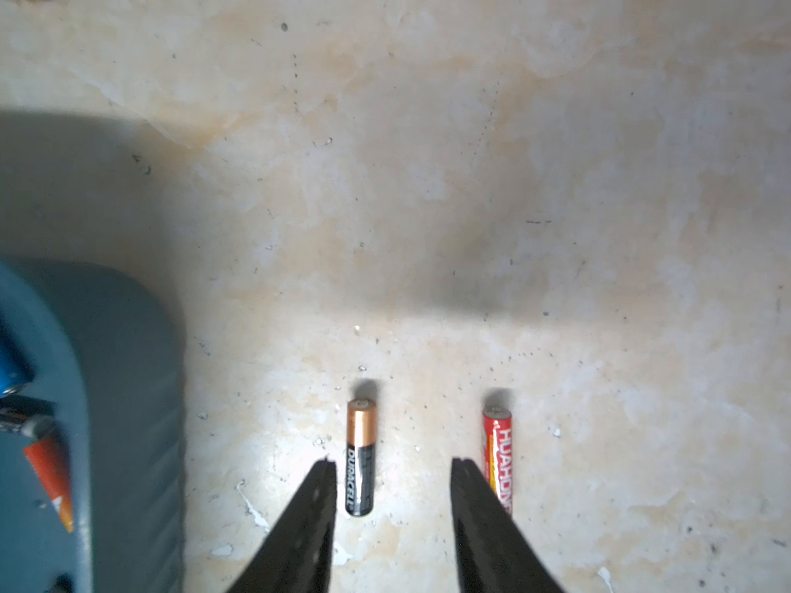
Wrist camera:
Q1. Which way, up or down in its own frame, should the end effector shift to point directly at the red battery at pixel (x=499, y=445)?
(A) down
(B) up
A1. (A) down

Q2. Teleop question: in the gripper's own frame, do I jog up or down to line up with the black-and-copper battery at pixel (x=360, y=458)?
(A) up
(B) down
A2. (B) down

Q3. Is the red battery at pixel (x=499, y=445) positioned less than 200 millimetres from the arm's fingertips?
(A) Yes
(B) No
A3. (A) Yes

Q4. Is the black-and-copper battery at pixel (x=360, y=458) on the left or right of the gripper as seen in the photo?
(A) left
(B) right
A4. (A) left

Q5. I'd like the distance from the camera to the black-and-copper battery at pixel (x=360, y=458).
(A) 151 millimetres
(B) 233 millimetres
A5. (A) 151 millimetres

